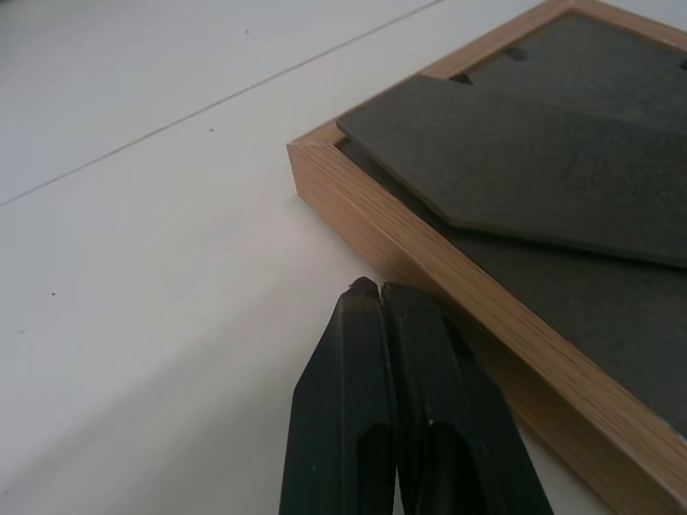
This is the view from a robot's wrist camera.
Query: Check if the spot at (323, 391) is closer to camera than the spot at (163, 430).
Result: Yes.
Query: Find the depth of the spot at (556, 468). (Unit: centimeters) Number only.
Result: 8.8
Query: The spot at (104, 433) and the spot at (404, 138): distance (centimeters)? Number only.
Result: 10.2
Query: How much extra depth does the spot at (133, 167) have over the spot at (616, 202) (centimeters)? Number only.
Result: 6.2
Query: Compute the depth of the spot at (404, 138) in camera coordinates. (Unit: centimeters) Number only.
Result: 10.3
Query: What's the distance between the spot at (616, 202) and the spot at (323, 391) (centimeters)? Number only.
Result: 7.6
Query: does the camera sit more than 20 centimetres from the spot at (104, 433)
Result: No.
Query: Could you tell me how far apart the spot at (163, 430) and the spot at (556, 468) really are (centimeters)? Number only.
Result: 8.9
